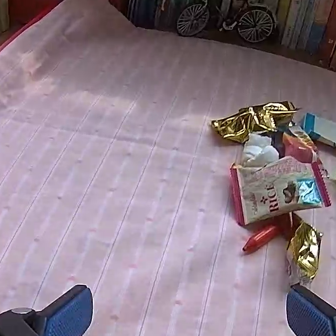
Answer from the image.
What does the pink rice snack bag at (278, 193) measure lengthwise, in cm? About 8.9 cm.
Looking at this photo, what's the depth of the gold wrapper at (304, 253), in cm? About 30.9 cm.
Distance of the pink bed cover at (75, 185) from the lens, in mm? About 356 mm.
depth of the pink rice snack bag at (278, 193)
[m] About 0.344 m.
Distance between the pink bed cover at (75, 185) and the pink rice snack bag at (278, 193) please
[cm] About 19.6 cm.
